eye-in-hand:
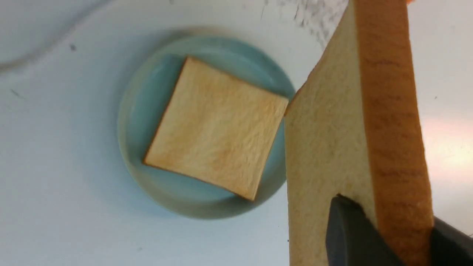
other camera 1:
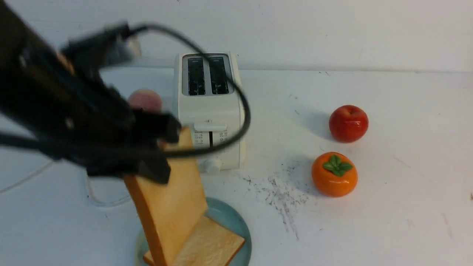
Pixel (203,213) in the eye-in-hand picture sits 31.8 centimetres from the camera.
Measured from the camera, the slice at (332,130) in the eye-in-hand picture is 12.8 centimetres away.
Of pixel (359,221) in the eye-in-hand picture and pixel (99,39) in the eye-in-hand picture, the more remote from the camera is pixel (99,39) in the eye-in-hand picture.
